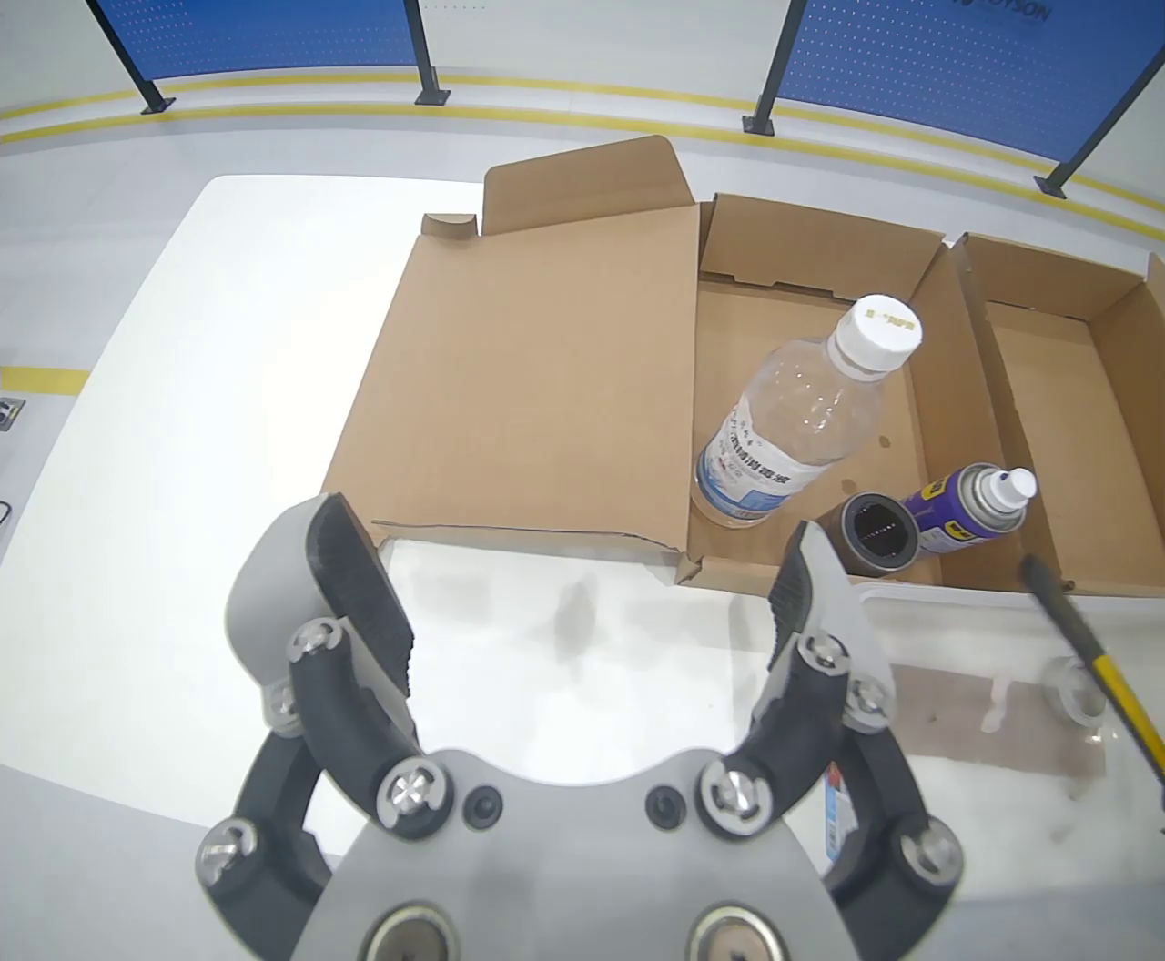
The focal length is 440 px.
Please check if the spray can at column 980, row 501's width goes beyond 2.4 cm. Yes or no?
yes

